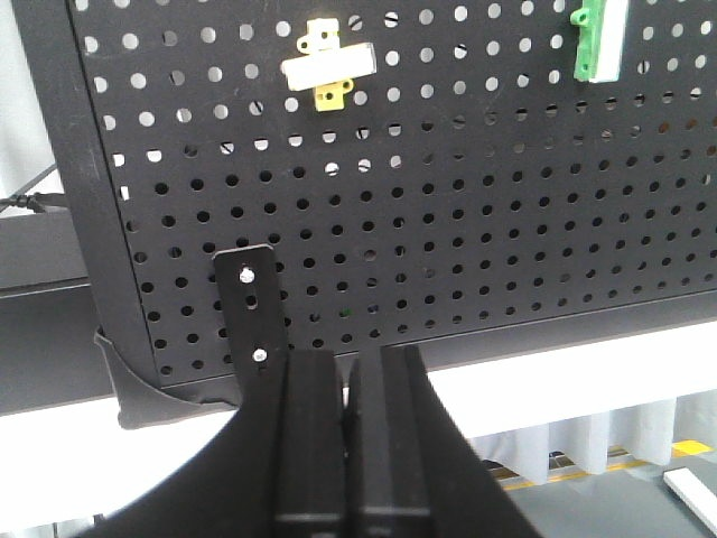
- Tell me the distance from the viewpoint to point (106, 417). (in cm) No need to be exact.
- ~31 centimetres
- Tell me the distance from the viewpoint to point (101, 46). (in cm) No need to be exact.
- ~23 centimetres
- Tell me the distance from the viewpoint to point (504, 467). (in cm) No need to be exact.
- ~133 centimetres
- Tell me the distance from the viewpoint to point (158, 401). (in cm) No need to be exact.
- ~29 centimetres
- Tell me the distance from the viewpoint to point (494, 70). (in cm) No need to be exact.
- ~26 centimetres
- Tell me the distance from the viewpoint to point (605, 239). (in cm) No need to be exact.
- ~31 centimetres
